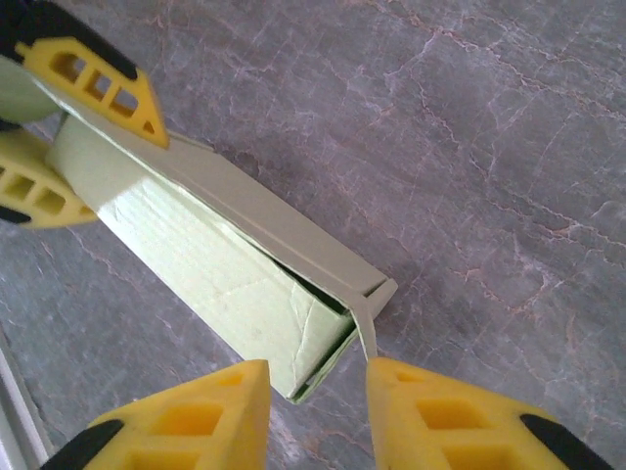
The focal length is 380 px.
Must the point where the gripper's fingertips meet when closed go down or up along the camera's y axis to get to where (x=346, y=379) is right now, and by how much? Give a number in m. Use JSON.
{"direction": "down", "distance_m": 0.052}

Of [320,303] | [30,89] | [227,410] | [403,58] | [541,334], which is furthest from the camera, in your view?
[403,58]

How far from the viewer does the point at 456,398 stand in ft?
0.234

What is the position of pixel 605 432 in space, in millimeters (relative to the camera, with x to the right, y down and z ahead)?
(146, 101, 192)

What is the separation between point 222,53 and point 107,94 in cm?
13.8

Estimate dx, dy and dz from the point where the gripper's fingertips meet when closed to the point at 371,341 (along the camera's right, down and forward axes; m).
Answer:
(0.017, 0.000, 0.029)

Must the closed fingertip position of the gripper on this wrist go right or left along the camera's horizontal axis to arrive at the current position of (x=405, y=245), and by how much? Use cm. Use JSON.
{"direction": "right", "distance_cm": 5.2}

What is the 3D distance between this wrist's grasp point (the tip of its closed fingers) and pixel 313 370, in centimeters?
3.9

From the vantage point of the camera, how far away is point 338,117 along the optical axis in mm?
245

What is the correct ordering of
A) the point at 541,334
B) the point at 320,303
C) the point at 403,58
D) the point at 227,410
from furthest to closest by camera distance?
the point at 403,58
the point at 541,334
the point at 320,303
the point at 227,410

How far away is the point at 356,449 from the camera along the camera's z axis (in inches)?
8.66

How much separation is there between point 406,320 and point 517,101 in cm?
14.2

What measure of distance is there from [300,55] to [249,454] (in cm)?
24.5

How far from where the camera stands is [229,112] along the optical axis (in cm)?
26.5

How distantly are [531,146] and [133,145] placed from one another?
0.205 m

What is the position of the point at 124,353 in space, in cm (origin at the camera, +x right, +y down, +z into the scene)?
(-13.4, 8.5, 26.4)

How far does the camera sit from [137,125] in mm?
165

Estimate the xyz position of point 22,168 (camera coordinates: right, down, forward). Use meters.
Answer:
(-0.117, -0.025, 0.151)

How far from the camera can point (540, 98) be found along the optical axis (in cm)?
21.6

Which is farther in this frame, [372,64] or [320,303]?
[372,64]

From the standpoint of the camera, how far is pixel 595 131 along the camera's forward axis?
208mm

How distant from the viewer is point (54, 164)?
0.535 ft

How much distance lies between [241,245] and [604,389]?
19.9 cm

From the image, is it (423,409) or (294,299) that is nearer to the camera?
(423,409)

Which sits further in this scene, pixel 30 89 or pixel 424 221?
pixel 424 221

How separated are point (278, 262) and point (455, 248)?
5.05 inches

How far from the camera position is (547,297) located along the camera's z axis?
20.5cm
